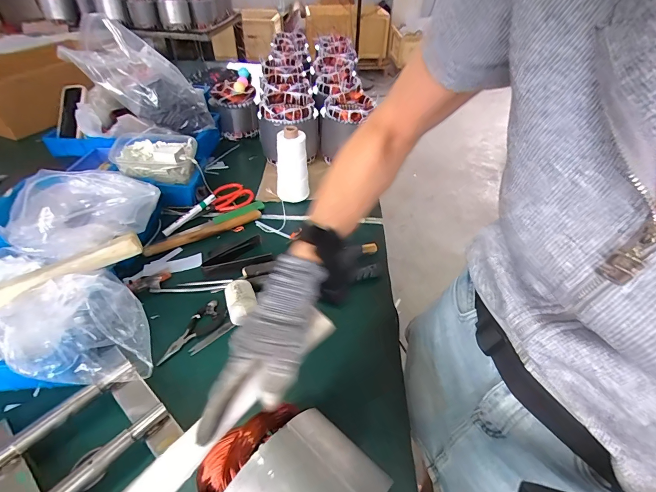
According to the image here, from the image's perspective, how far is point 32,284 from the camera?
49.5 centimetres

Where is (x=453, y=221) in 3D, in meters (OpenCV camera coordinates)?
(0.752, -0.146, 2.049)

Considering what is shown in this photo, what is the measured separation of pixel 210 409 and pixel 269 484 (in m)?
0.080

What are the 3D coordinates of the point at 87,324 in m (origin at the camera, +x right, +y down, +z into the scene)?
(-0.329, 0.107, 0.467)

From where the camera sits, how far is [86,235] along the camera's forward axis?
53.4cm

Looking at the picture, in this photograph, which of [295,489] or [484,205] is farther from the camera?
[484,205]

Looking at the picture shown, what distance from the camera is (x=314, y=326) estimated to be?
33.4 centimetres

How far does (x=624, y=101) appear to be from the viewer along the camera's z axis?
0.160 m

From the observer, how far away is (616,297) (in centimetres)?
18.6

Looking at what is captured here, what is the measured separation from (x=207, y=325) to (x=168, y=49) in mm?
2224

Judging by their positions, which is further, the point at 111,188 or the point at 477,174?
the point at 477,174

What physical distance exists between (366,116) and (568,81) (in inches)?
27.34

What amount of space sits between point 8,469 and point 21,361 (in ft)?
0.386

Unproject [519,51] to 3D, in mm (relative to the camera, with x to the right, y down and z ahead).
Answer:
(113, -115, 202)

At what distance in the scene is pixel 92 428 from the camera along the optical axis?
44.3 cm

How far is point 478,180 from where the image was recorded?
2175mm

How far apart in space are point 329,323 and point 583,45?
0.281 metres

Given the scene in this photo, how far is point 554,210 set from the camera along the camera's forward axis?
0.208 m

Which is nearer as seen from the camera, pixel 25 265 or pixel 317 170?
pixel 25 265

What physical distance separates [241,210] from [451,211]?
1633 millimetres

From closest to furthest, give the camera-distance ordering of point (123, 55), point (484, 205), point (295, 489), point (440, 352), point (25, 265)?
point (295, 489), point (440, 352), point (25, 265), point (123, 55), point (484, 205)

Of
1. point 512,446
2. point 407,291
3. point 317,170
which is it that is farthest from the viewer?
point 407,291

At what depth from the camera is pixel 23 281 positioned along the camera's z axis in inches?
19.38
